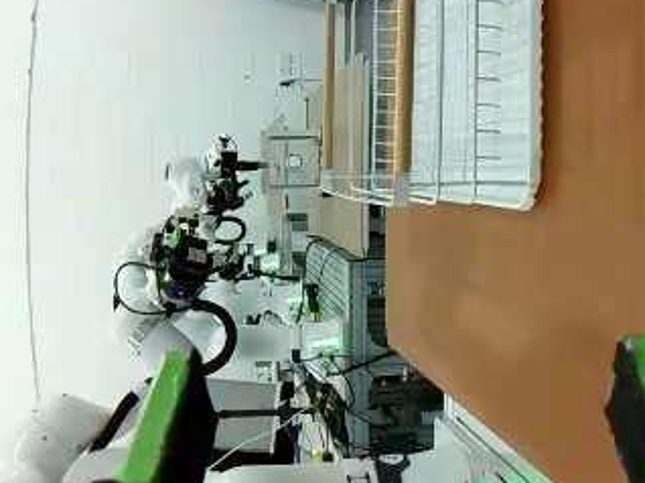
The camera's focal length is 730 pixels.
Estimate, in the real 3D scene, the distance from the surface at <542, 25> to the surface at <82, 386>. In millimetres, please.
4784mm
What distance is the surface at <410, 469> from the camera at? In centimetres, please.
106.8cm
